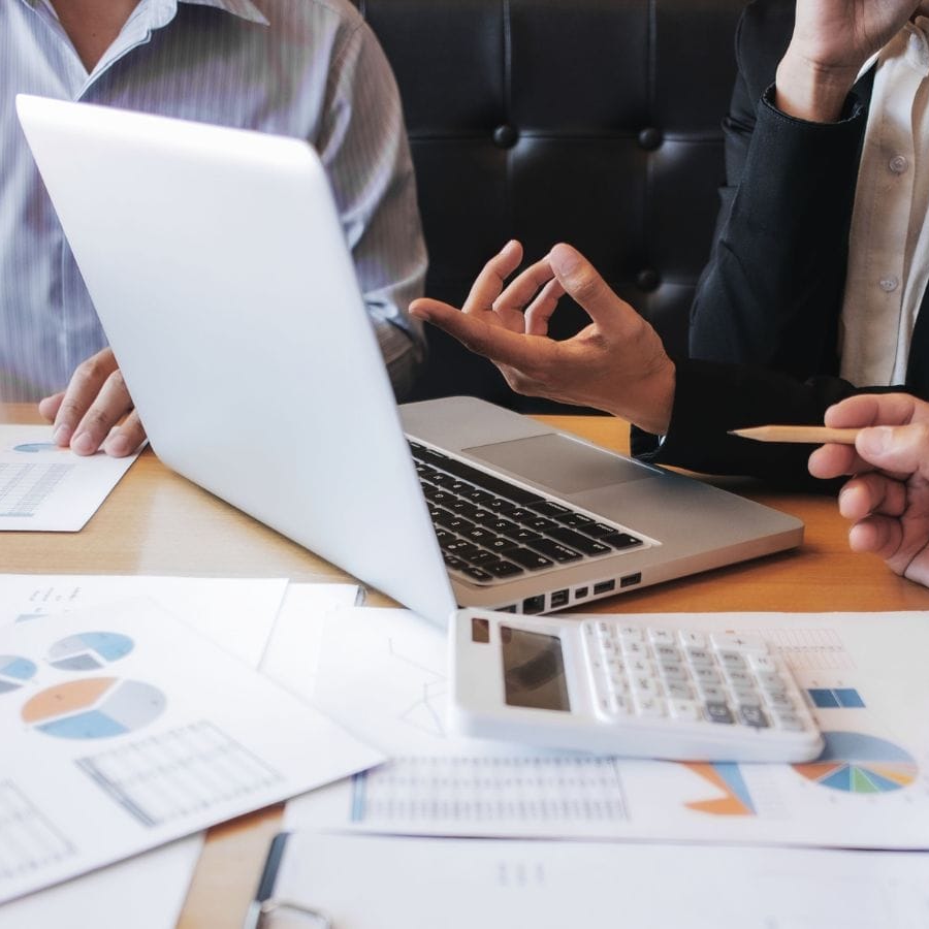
I'm curious how long the printed report paper at 643,794 is. -> I make the printed report paper at 643,794 about 25.4 centimetres.
Which of these is closer to the viewer: the laptop keyboard at 505,522 or the white calculator at 629,690? -> The white calculator, it seems.
At what distance from the camera does the printed report paper at 643,794 appear? -> Estimated at 63.7 centimetres.
